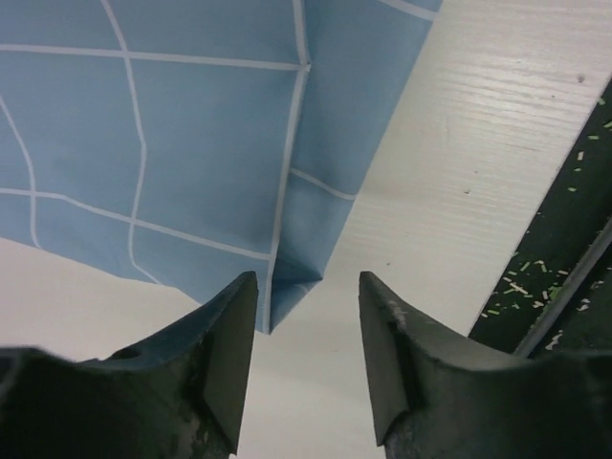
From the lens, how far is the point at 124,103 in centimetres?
18.0

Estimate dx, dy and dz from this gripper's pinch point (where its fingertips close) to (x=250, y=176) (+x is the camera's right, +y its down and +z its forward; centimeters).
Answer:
(-2.7, -4.4, 2.7)

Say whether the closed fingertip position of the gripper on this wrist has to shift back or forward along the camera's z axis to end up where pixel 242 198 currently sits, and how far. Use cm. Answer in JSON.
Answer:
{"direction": "forward", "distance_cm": 2.9}

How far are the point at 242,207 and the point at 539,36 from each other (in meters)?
0.14

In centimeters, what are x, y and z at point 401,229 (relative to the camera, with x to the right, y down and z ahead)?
(4.6, 0.1, 19.2)

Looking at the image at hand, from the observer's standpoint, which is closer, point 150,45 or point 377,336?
point 377,336

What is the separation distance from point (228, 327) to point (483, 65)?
13.1cm

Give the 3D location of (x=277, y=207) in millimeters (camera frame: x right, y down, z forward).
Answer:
(-16, -10, 175)

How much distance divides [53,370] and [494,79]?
0.525 ft

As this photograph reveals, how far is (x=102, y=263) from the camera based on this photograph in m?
0.22

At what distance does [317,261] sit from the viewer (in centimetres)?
20.4

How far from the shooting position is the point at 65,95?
7.24 inches

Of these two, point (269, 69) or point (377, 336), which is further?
point (269, 69)

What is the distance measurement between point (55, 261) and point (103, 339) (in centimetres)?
9.1

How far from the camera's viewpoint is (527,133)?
15.1 centimetres

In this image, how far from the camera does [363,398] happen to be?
293 millimetres

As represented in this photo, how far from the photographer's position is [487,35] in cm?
13.4

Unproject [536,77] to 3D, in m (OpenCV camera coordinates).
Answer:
(0.085, -0.057, 0.139)

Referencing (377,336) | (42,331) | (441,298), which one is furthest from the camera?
(42,331)

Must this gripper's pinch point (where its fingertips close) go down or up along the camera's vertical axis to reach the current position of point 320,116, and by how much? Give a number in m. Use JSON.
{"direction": "up", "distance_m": 0.068}

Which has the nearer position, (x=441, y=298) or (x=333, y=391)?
(x=441, y=298)

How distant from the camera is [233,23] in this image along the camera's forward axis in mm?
149

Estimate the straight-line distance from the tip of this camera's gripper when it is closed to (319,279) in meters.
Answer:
0.07

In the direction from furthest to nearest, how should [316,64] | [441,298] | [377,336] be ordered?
[441,298] → [316,64] → [377,336]

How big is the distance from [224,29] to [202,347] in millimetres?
129

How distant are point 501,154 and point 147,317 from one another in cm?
26.7

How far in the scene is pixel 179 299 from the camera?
268 mm
